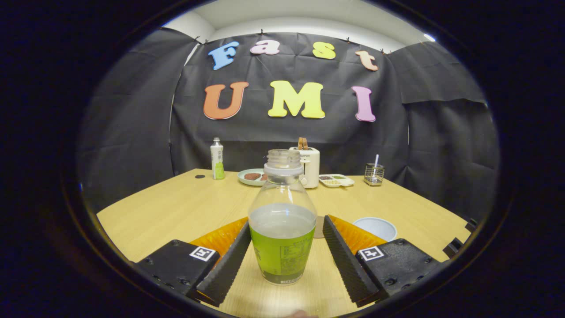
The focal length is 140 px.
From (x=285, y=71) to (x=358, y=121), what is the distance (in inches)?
23.57

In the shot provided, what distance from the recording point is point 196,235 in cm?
19.8

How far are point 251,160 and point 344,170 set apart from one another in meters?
0.55

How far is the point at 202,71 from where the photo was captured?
2.324ft

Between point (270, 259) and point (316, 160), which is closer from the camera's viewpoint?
point (270, 259)

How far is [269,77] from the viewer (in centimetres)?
76.0

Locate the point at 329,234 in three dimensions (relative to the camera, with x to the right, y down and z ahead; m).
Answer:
(0.041, 0.080, 0.116)

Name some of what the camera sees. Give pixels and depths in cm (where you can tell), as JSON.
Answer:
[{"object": "empty cup", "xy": [376, 228]}, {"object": "uncapped bottle", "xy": [282, 221], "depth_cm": 10.1}]

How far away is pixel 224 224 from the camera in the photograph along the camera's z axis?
0.842 feet

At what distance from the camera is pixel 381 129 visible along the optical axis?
77.5 cm

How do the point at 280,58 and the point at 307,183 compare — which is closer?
the point at 307,183

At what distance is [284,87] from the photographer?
0.77 m

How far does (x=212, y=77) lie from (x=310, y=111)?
77.0 cm

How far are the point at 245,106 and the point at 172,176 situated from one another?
75.0cm

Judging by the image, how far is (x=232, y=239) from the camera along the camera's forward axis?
93 mm

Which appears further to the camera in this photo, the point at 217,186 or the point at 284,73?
the point at 284,73

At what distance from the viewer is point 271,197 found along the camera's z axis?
0.362ft

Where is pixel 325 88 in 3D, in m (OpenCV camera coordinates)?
(0.246, -0.530, 0.766)
